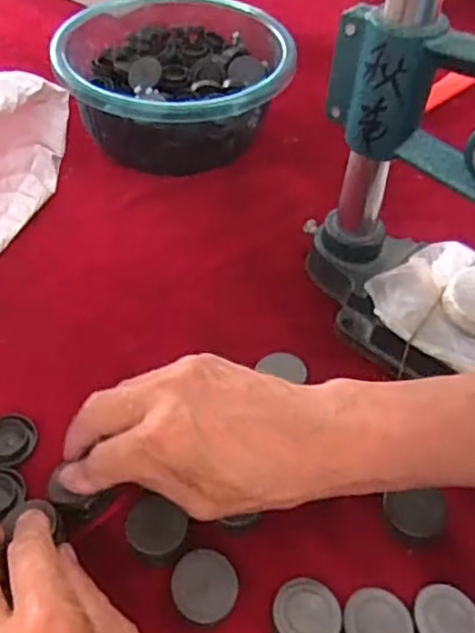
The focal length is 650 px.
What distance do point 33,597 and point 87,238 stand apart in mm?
298

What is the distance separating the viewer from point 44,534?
0.310 m

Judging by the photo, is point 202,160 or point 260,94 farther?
point 202,160

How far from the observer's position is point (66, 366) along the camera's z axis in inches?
16.99

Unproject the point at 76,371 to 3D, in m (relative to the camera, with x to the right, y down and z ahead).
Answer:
(-0.107, 0.034, 0.431)

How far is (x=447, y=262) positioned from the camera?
0.486m

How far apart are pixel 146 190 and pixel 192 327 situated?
0.155 meters

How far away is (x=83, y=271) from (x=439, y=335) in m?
0.256

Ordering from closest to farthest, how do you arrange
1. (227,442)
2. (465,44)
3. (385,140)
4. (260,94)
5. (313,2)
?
(227,442), (465,44), (385,140), (260,94), (313,2)

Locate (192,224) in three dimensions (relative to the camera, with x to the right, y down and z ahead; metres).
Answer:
(-0.038, -0.077, 0.526)

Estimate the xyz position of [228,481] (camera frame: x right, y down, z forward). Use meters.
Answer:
(-0.005, 0.074, 0.314)

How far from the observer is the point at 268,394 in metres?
0.336

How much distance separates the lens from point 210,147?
558 mm

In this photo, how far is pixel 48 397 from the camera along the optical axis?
1.365ft

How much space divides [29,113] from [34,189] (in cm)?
6.5

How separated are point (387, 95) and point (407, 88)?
0.037ft

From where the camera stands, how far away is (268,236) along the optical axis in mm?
528

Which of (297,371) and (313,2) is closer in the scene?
(297,371)

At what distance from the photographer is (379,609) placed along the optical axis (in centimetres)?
34.3

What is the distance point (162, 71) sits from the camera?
0.582m

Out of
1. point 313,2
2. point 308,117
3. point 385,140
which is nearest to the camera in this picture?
point 385,140

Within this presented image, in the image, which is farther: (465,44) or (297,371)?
(297,371)

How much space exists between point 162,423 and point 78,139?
14.25 inches
